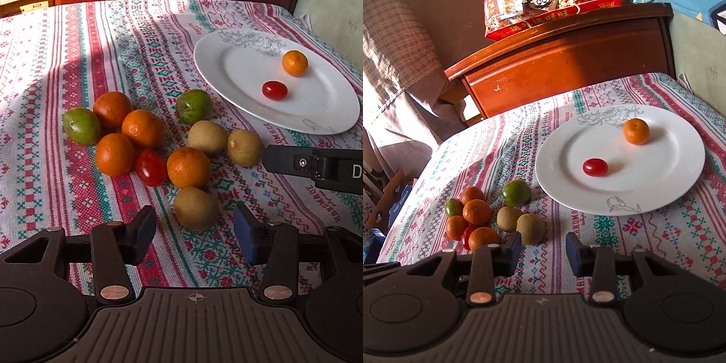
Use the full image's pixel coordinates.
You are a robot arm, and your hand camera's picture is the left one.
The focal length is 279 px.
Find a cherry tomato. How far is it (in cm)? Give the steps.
Location: (151, 166)
Edges: (139, 151), (161, 184)
Span in pixels = √((161 − 139)² + (184 − 151)²) = 40 px
Physical span ≈ 2.7 cm
Distance = focal length × physical span / span in pixels = 279 × 2.7 / 40 = 18.8 cm
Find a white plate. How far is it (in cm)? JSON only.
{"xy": [326, 114], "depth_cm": 27.1}
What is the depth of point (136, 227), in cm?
10.3
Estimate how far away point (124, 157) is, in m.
0.181
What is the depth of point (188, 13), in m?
0.391
